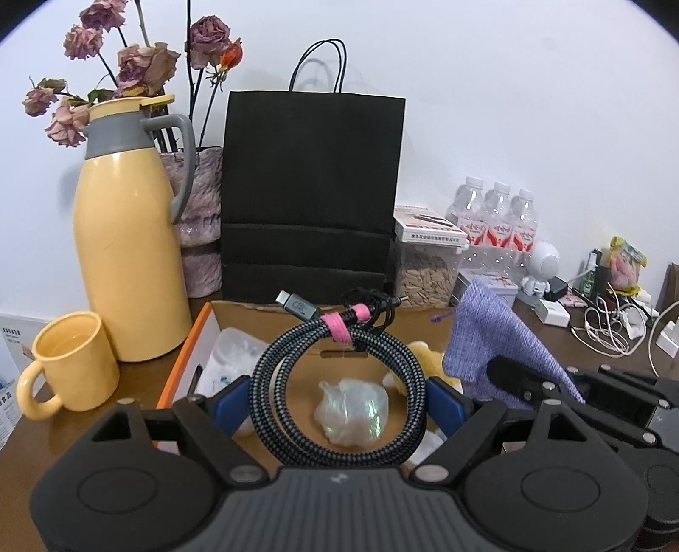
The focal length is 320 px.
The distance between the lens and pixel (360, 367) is 15 inches.
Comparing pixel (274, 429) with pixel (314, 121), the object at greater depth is pixel (314, 121).
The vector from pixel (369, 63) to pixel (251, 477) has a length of 23 inches.
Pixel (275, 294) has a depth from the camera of 19 inches.
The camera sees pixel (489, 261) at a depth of 22 inches.
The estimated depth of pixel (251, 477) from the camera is 2 inches.
